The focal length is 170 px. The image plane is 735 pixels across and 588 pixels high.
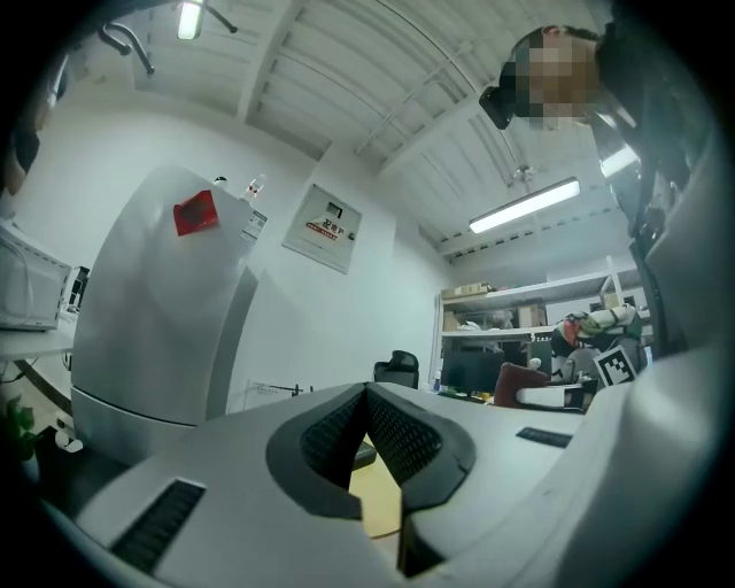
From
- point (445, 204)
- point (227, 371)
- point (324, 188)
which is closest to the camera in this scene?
point (227, 371)

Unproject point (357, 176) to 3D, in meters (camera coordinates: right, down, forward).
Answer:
(-0.074, -1.100, 1.435)

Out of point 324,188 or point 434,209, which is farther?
point 434,209

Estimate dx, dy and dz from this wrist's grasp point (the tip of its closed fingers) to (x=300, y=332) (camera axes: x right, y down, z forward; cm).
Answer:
(-38.6, 17.0, 84.5)

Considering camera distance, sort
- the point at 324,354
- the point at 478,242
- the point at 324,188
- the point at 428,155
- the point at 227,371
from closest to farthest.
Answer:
the point at 227,371, the point at 324,354, the point at 324,188, the point at 428,155, the point at 478,242

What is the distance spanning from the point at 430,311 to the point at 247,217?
2.097 m

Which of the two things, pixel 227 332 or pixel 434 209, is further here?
pixel 434 209

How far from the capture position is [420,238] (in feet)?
7.561

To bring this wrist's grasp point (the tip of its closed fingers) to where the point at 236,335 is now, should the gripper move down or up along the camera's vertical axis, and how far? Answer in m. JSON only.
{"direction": "down", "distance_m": 0.166}

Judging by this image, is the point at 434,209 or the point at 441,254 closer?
the point at 434,209

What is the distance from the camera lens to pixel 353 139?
136.5 cm

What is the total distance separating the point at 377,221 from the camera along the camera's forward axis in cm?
148.5

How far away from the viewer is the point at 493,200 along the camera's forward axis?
165.9 centimetres

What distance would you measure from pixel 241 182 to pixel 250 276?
823 millimetres

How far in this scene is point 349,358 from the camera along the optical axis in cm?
111.5

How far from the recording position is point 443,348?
6.723ft

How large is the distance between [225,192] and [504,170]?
2299mm

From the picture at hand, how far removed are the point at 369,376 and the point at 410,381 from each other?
0.446 m

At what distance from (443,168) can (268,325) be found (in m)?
2.100

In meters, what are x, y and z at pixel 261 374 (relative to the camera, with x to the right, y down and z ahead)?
(-0.550, 0.428, 0.785)

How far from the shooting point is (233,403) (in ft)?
2.190

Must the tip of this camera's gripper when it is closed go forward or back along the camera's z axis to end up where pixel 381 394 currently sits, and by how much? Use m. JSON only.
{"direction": "back", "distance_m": 0.022}

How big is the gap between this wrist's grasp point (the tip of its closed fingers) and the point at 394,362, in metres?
1.292

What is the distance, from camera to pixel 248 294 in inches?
33.07

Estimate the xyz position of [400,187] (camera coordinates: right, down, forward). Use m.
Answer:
(0.407, -1.253, 1.835)

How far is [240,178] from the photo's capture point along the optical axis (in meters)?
1.002

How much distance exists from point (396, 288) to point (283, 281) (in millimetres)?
1183
